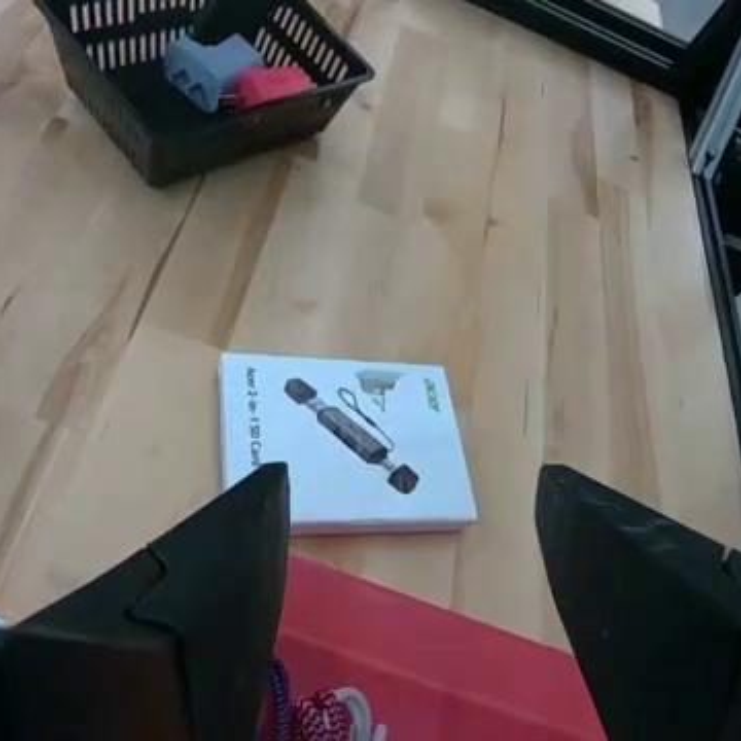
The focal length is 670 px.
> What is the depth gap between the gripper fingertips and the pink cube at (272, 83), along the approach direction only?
It's 0.324 meters.
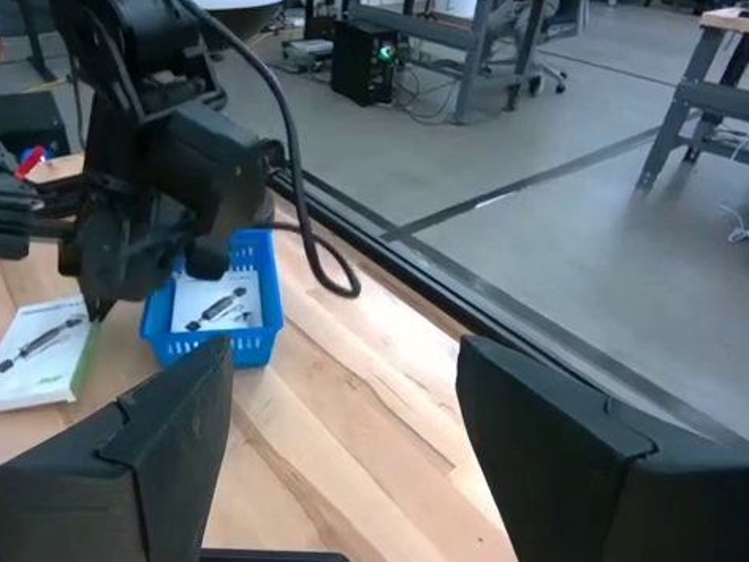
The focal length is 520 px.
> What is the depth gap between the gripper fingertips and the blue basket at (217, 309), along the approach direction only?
It's 0.350 meters.
